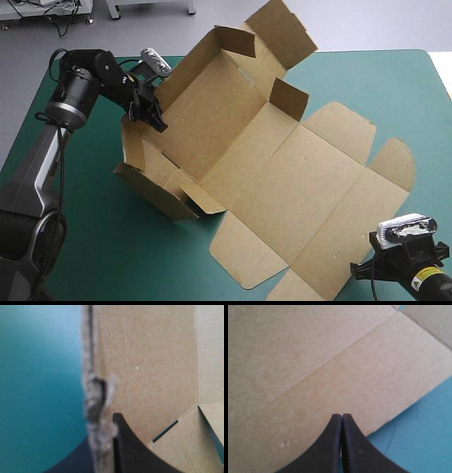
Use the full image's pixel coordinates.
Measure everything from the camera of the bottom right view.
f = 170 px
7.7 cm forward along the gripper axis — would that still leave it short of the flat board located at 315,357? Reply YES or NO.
YES.
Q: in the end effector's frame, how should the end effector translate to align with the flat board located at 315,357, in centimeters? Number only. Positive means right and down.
(-3.9, -1.2)
